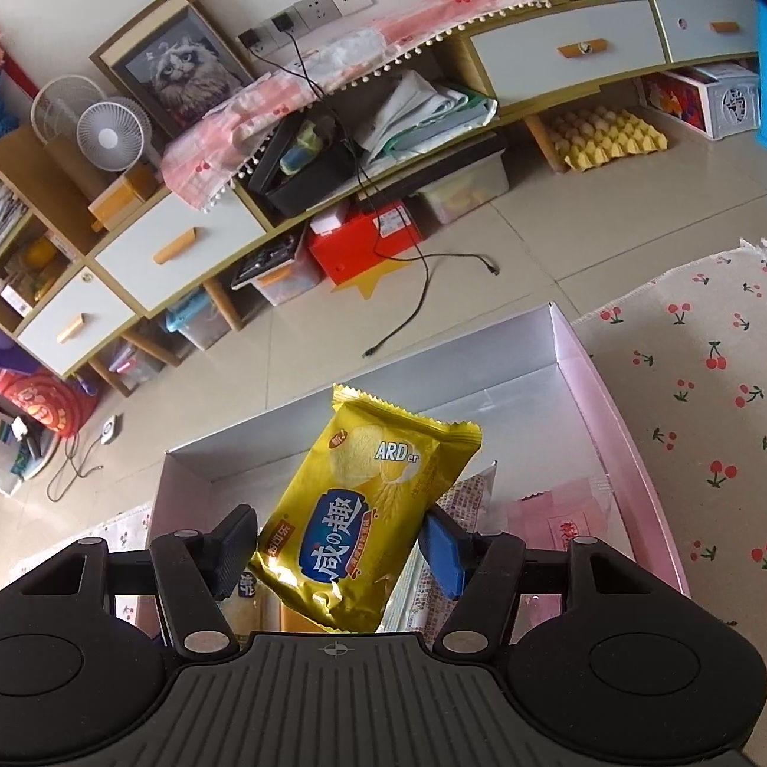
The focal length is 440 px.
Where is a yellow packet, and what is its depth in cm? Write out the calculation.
Location: (334, 547)
Opposite edges: (296, 473), (417, 535)
Size in pixels = √((417 - 296)² + (535 - 473)²) = 136 px
True size ≈ 4.1 cm
Distance = focal length × true size / size in pixels = 440 × 4.1 / 136 = 13.3 cm
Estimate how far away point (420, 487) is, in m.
0.12
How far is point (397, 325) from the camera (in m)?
0.79
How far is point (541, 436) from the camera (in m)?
0.20
